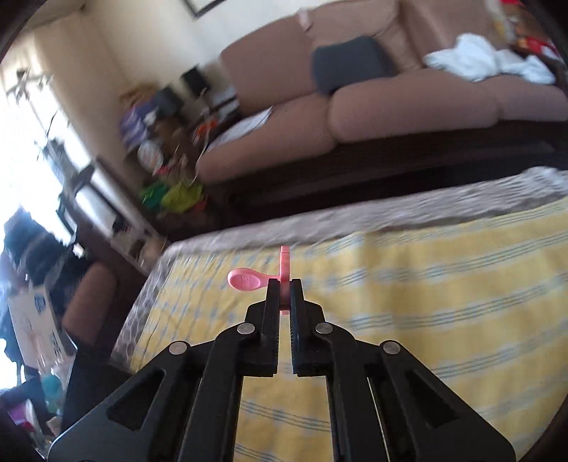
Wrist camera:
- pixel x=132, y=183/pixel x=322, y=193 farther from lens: Pixel x=132, y=183
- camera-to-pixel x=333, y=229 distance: 10.5 inches
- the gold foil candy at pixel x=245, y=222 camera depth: Can't see any gold foil candy
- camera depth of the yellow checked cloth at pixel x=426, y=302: 6.0 inches
